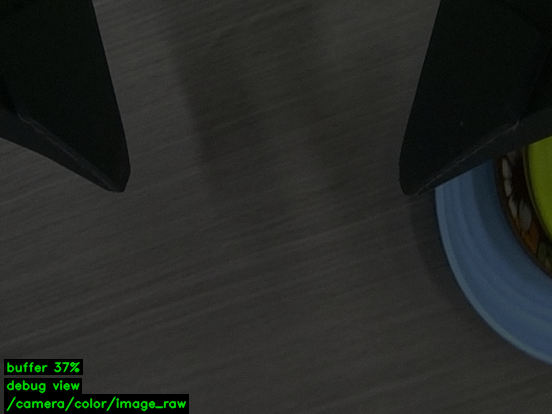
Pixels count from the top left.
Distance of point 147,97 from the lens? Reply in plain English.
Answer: Around 214 mm.
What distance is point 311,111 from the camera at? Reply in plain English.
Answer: Approximately 218 mm.
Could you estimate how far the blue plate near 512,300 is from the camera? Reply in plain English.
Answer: Depth: 213 mm.
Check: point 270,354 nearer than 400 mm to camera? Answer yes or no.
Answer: yes
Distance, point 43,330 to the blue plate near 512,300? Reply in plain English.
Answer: Approximately 224 mm.
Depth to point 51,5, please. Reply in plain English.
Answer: Estimated at 97 mm.
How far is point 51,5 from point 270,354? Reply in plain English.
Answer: They're about 186 mm apart.
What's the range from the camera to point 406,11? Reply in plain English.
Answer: Roughly 212 mm from the viewpoint.
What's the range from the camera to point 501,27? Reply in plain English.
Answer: Roughly 94 mm.
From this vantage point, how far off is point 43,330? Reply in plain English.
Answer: 230 mm from the camera.
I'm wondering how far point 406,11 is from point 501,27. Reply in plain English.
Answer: approx 130 mm
